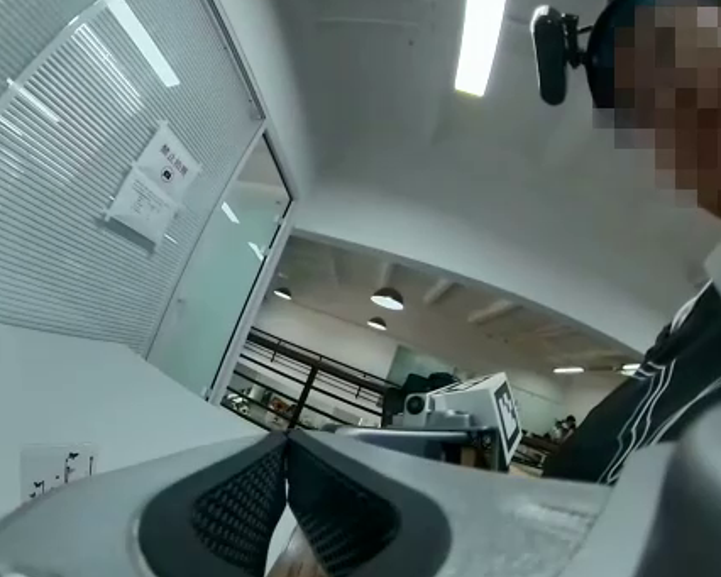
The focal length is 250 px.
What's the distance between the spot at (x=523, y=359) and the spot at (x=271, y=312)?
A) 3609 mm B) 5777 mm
B
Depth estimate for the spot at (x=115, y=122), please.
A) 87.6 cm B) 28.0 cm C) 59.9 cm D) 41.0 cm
C
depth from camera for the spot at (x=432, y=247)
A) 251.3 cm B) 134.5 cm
A
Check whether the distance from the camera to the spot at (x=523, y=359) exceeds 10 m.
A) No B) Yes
A
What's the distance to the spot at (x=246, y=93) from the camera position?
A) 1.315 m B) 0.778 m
A
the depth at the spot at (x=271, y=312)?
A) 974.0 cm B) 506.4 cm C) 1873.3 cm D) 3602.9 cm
B
